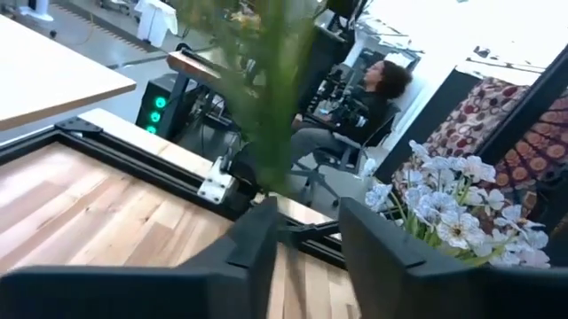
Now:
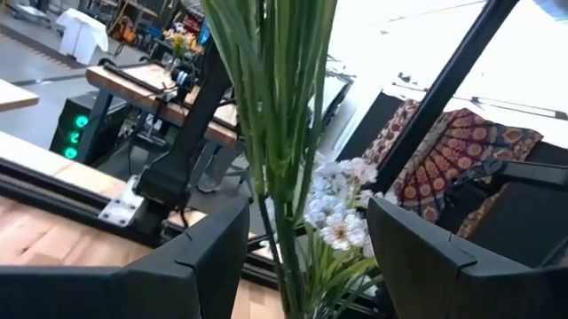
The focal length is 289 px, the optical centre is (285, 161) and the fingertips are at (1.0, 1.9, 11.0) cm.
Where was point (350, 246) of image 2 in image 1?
[468, 245]
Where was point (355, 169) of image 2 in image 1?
[472, 167]
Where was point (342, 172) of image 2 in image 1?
[451, 168]
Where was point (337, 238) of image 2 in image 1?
[453, 236]
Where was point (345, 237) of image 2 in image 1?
[462, 235]
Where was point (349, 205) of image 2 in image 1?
[459, 202]
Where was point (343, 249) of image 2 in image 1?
[462, 247]
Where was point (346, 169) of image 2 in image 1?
[460, 166]
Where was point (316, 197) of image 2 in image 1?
[421, 191]
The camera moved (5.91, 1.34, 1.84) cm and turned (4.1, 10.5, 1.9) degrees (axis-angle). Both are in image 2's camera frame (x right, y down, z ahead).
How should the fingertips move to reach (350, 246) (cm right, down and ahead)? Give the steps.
Same point in image 1: (468, 245)
Lens distortion: small
Corrected for the turn = (468, 245) rotated by (-4.1, -10.5, -1.9) degrees = (407, 254)
Parallax in x = 407 - 350 = 57 px
Pixels from centre = 407 - 285 = 122 px
Depth = (focal length · move right - pixels from centre · move ahead) / parallax = (289 · 5.91 - 122 · 1.84) / 57 = (1707.99 - 224.48) / 57 = 1483.51 / 57 = 26.0 cm
Right of the camera = (x - centre x) · depth / focal length = (350 - 285) · 26.0 / 289 = 5.8 cm
Down from the camera = (y - centre y) · depth / focal length = (246 - 161) · 26.0 / 289 = 7.6 cm
From the fingertips = (right, down, depth) - fingertips = (5.8, 7.6, 26.0) - (1.0, 1.9, 11.0) = (4.8, 5.7, 15.0) cm
If I closed now, would that point be between the fingertips? no
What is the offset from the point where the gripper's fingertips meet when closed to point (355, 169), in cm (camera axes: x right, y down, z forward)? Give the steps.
Same point in image 1: (472, 167)
Lens distortion: small
Corrected for the turn = (472, 167) rotated by (-4.1, -10.5, -1.9) degrees = (405, 181)
Parallax in x = 405 - 355 = 50 px
Pixels from centre = 405 - 285 = 120 px
Depth = (focal length · move right - pixels from centre · move ahead) / parallax = (289 · 5.91 - 120 · 1.84) / 50 = (1707.99 - 220.8) / 50 = 1487.19 / 50 = 29.7 cm
Right of the camera = (x - centre x) · depth / focal length = (355 - 285) · 29.7 / 289 = 7.2 cm
Down from the camera = (y - centre y) · depth / focal length = (169 - 161) · 29.7 / 289 = 0.8 cm
From the fingertips = (right, down, depth) - fingertips = (7.2, 0.8, 29.7) - (1.0, 1.9, 11.0) = (6.2, -1.1, 18.7) cm
If I closed now, would that point be between the fingertips? no
